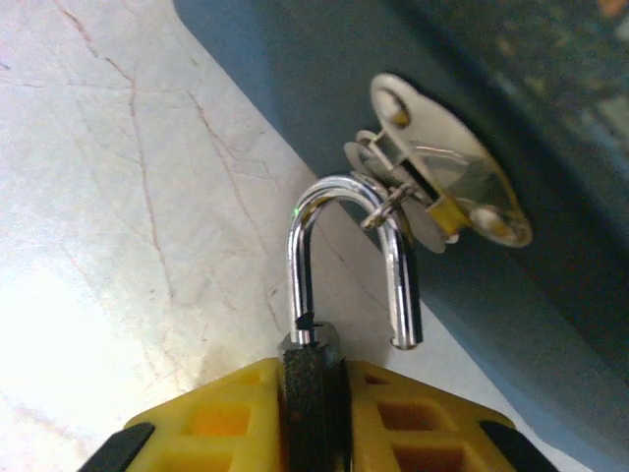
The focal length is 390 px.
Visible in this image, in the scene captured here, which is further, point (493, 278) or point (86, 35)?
point (86, 35)

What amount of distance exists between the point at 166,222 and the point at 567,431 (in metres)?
0.106

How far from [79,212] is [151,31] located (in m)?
0.053

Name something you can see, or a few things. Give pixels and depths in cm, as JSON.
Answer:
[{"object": "metal hasp", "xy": [448, 192], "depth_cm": 5.5}]

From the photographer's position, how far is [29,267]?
0.098 metres

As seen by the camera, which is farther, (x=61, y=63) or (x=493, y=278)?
(x=61, y=63)

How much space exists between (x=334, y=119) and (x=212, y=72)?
52mm

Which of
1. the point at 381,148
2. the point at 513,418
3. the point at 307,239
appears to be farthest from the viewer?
the point at 513,418

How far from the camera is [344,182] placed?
0.238 feet

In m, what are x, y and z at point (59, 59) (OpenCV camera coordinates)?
(-0.068, -0.048, 0.104)

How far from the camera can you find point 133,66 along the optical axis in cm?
10.5

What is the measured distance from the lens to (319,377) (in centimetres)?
7.4

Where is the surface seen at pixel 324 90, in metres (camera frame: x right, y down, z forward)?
(0.003, -0.025, 0.067)

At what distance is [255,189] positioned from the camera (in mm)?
103

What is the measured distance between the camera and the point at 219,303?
100mm

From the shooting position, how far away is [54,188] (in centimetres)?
10.0

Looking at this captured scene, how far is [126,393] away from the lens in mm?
96
